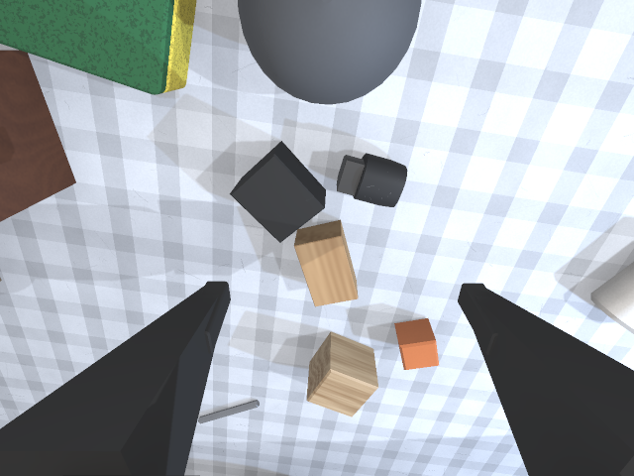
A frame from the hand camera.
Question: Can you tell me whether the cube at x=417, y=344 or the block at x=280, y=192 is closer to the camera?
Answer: Looks like the block.

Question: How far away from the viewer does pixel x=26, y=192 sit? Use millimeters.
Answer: That's 144mm.

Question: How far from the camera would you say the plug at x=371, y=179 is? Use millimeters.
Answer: 145mm.

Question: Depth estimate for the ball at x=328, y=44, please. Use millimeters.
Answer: Close to 91mm.

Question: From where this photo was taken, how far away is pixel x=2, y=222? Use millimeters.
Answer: Depth: 186mm.

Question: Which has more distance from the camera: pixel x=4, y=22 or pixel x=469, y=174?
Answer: The farther one is pixel x=469, y=174.

